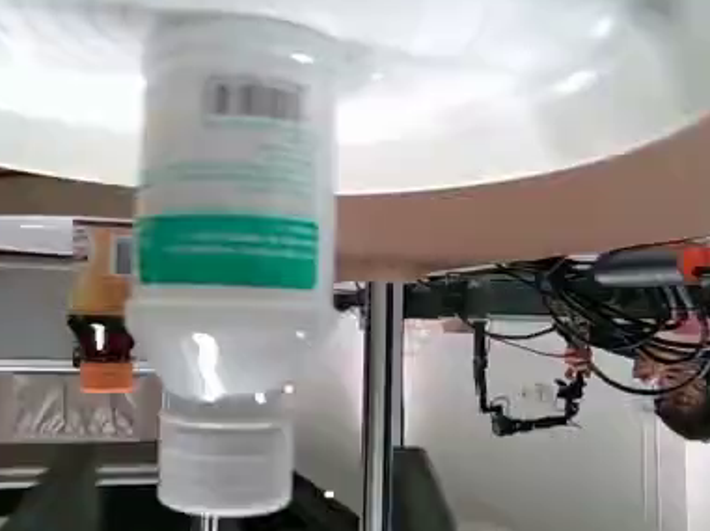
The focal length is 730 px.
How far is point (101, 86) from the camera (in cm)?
17.7
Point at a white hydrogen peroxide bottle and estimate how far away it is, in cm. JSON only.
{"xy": [230, 308], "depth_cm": 13.9}
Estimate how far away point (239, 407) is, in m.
0.152
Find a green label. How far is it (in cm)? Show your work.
Position in the image: (183, 248)
Endpoints: (138, 246), (318, 254)
Apparent size = √((318 - 138)² + (254 - 246)²) = 180 px
Real size ≈ 3.6 cm
Distance = focal length × real size / apparent size = 730 × 3.6 / 180 = 14.6 cm
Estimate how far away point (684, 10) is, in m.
0.107
